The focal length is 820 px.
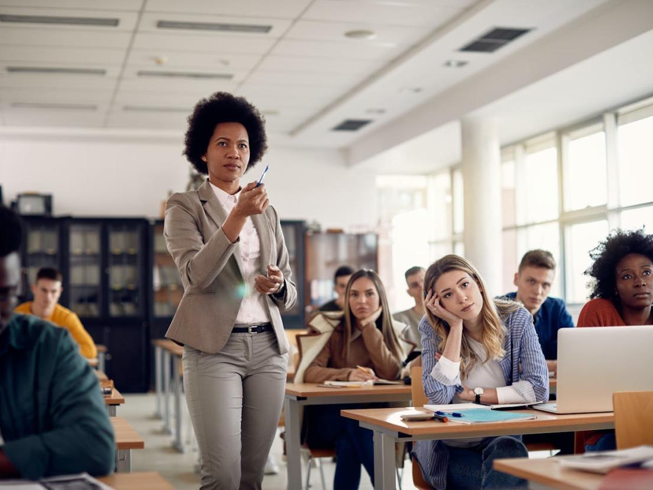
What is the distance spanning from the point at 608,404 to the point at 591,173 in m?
6.12

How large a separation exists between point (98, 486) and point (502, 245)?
903 centimetres

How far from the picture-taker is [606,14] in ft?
20.2

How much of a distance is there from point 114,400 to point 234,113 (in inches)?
47.0

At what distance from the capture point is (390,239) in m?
11.9

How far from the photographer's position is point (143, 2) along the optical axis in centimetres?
591

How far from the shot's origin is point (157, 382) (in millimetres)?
8143

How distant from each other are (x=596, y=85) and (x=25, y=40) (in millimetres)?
4882

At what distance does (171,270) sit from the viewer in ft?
34.7

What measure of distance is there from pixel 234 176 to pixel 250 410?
2.47 ft

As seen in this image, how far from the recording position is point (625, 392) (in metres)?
2.13

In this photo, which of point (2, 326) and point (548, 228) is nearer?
point (2, 326)

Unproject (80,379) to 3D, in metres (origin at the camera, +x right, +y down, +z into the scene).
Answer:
(-0.47, 0.26, 1.54)

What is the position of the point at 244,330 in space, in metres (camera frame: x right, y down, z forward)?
(-0.25, 0.26, 2.52)

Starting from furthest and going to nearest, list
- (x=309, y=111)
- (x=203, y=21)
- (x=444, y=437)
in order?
(x=309, y=111) > (x=203, y=21) > (x=444, y=437)

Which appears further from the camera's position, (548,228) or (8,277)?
(548,228)

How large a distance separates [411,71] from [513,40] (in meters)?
1.19

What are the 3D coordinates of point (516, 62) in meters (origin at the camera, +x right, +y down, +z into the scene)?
(1.68, -1.62, 7.26)

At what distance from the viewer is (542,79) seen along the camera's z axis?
22.7 feet

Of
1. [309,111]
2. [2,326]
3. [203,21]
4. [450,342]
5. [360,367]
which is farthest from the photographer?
[309,111]

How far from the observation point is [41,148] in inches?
410

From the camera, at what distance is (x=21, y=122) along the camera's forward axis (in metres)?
9.92

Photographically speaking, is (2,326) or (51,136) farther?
(51,136)
